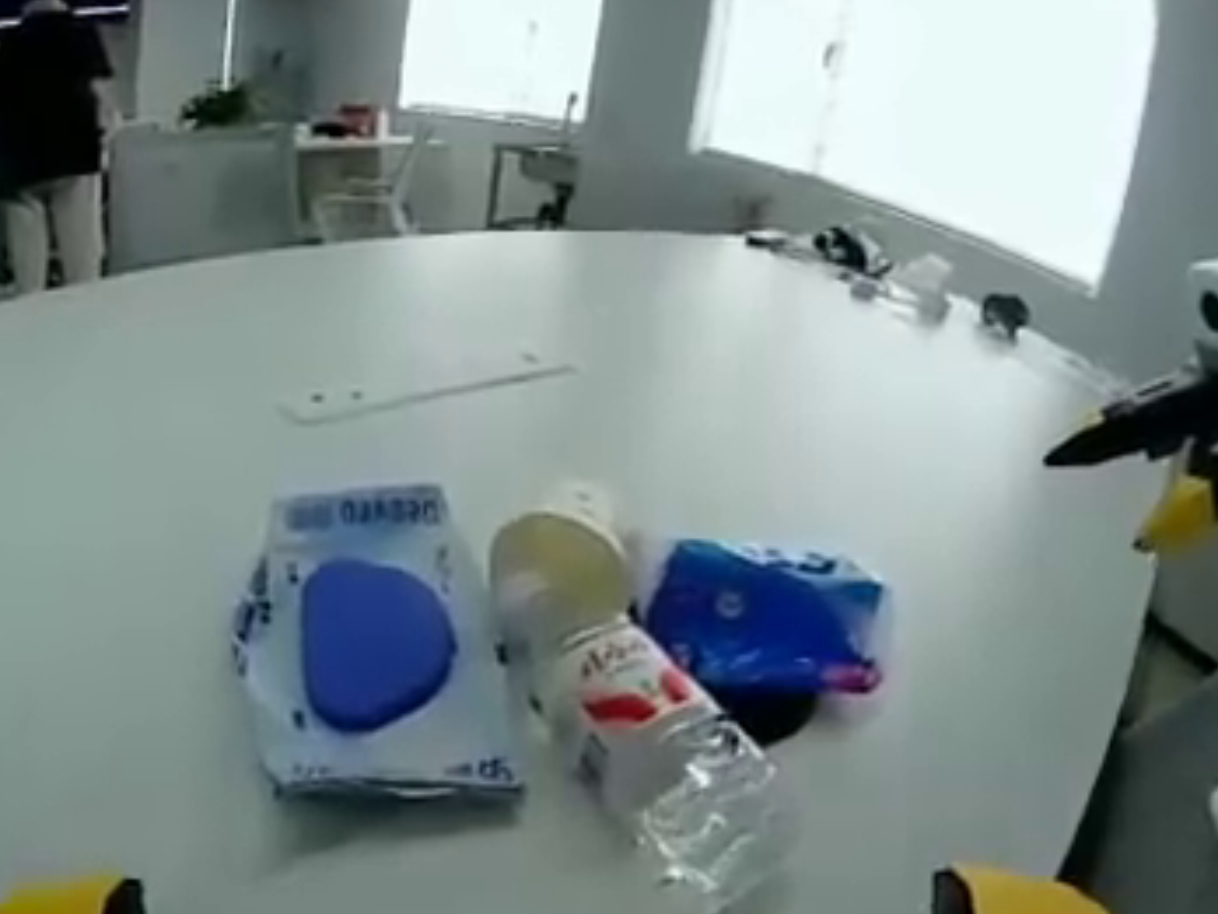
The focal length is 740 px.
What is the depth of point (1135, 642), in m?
0.452
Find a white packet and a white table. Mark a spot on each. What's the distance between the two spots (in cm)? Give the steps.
White packet: pixel (376, 646), depth ≈ 34.5 cm
White table: pixel (96, 534), depth ≈ 40.4 cm
Gap in the image plane ≈ 20.8 cm
Depth gap = 40.4 − 34.5 = 5.9 cm
Total distance = √(gap in the image plane² + depth gap²) = √(20.8² + 5.9²) = 21.6 cm
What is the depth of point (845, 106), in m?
2.212
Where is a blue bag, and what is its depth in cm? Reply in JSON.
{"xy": [768, 618], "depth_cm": 37.7}
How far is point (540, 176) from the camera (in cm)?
301.6
